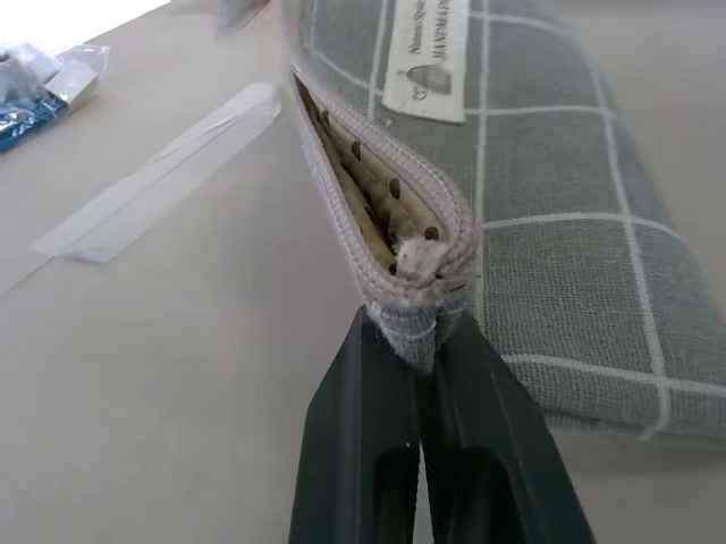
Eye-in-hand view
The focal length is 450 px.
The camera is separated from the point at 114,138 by 0.290 m.
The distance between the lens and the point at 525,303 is 0.098 m.
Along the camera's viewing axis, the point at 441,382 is 0.065 m out.
